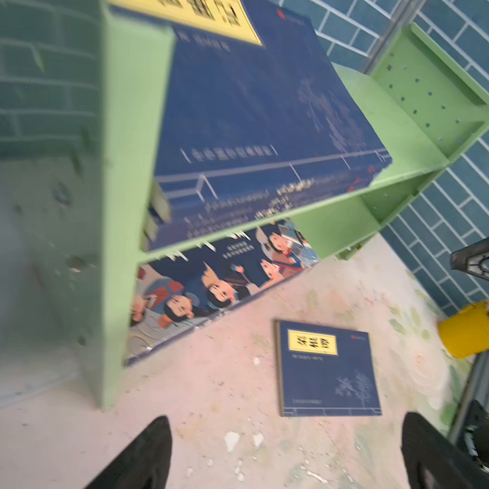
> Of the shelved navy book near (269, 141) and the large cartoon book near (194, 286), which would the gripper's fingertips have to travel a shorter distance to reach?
shelved navy book
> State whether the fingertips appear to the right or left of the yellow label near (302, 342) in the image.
left
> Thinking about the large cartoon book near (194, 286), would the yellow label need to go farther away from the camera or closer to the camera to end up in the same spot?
closer
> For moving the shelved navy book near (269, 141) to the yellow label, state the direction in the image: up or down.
down
